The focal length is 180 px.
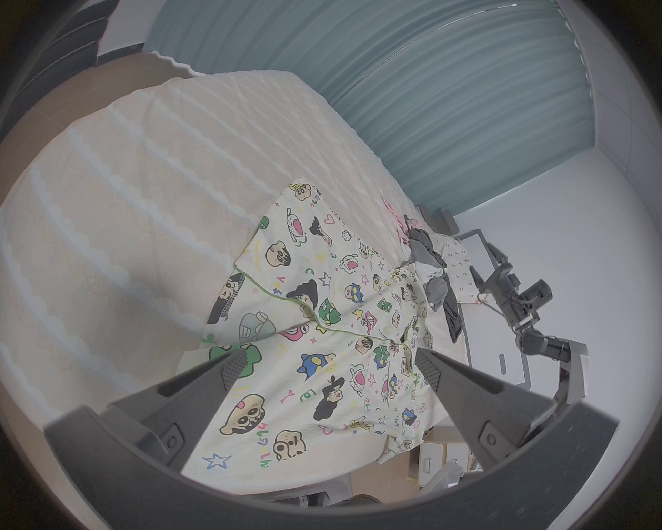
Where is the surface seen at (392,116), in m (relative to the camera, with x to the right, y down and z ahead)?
(0.463, -1.098, 1.043)

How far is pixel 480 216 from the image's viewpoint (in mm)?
1590

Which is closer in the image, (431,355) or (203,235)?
(431,355)

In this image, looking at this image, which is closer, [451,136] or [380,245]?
[380,245]

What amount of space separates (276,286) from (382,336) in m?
0.255

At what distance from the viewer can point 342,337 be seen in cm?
26.8

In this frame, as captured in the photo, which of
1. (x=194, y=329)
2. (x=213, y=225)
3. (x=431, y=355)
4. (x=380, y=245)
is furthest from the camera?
(x=380, y=245)

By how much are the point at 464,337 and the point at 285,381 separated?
5.219 ft

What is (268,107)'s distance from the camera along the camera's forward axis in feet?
1.268

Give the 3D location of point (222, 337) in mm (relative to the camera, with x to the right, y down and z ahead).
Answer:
(-107, 73, 156)

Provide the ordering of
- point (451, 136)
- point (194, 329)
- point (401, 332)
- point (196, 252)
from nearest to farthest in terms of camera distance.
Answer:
point (194, 329), point (196, 252), point (401, 332), point (451, 136)

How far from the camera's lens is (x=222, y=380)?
6.7cm

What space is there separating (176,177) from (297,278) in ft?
0.706

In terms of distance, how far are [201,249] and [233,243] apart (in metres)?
0.042

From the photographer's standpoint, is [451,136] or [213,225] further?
[451,136]

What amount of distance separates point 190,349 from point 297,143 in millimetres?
491

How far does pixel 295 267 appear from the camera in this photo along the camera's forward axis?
265 mm

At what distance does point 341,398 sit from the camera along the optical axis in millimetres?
227

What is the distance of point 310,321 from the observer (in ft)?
0.794

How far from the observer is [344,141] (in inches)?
27.75

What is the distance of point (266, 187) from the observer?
0.283 metres

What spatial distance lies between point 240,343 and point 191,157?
0.262 m

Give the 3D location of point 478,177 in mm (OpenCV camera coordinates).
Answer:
(1467, -861, 1336)
